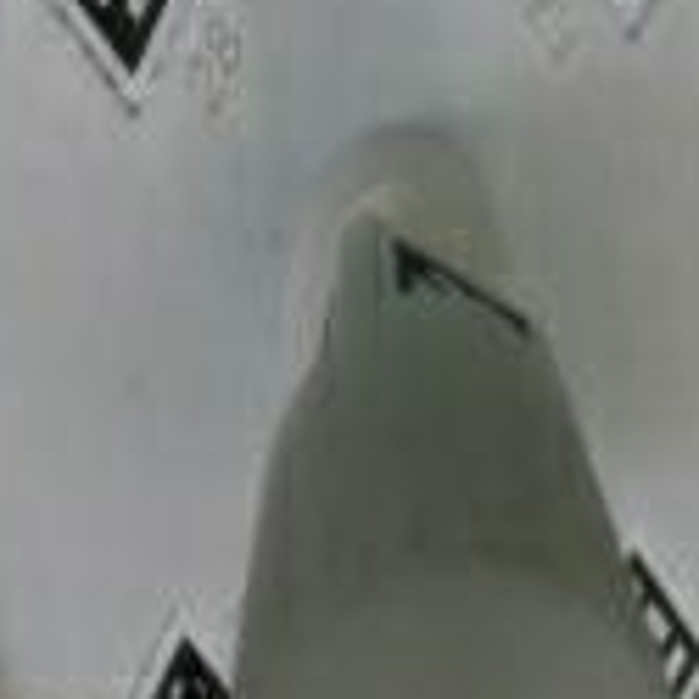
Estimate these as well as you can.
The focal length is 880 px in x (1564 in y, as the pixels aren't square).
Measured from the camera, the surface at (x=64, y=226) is 15.4 cm away.
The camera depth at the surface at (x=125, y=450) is 16.2 cm.
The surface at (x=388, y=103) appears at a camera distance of 15.3 cm.
